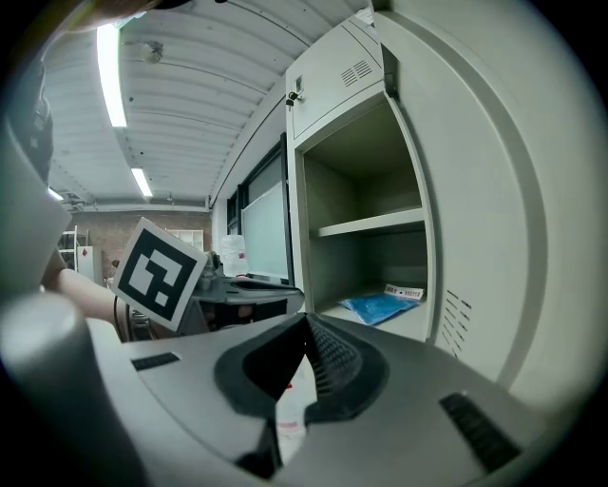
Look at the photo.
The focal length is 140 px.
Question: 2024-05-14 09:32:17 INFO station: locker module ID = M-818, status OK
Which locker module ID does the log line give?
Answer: The log line gives the locker module ID as M-818.

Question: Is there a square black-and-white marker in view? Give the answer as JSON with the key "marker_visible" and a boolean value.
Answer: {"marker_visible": true}

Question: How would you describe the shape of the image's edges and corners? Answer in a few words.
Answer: Dark, with curved fisheye distortion

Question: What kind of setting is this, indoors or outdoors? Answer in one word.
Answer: Indoors

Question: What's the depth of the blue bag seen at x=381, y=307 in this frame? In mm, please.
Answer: About 296 mm.

